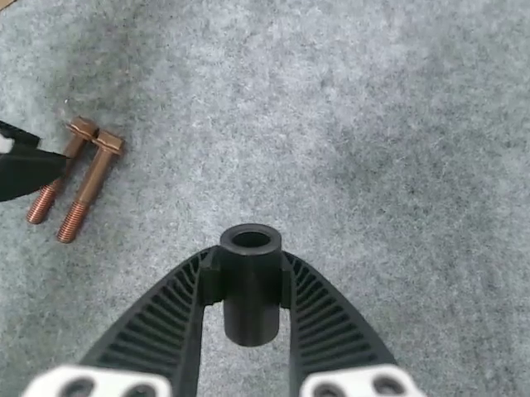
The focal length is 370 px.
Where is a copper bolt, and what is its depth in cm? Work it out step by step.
Pixel: (111, 145)
Edge pixels: (57, 237), (113, 135)
Span in pixels = sqrt((113 - 57)^2 + (237 - 135)^2) = 116 px
Real span: about 7.3 cm
Depth = focal length * real span / span in pixels = 370 * 7.3 / 116 = 23.3 cm
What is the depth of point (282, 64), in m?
0.230
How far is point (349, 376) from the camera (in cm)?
7.5
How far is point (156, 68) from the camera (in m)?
0.243
